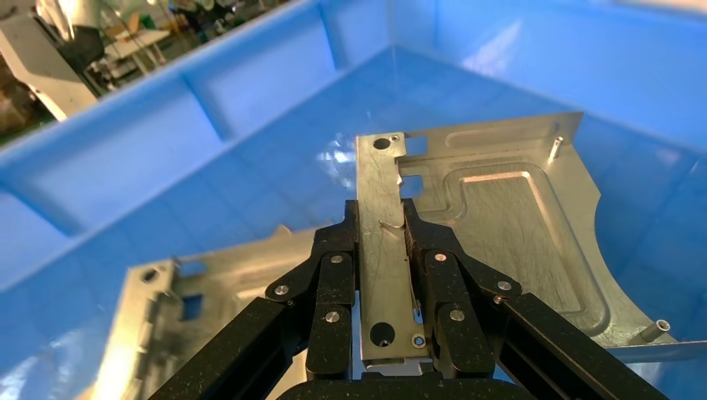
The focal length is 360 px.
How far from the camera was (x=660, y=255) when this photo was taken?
0.779 ft

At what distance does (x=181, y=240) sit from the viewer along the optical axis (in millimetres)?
331

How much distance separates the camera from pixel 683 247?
23.8cm

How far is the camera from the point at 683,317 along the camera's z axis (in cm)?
20.9

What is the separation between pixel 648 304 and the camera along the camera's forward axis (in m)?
0.218

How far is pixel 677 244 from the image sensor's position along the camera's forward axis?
240 mm

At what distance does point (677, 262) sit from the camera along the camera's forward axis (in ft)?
0.760

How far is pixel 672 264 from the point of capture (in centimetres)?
23.2
